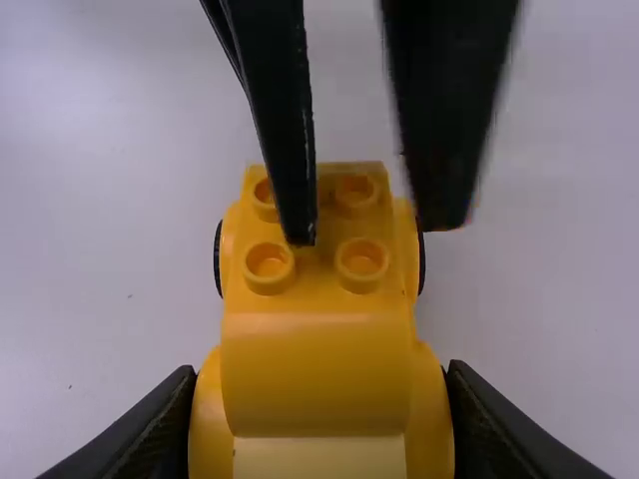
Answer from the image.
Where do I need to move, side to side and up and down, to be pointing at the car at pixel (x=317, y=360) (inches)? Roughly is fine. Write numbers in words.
Left zero inches / up one inch
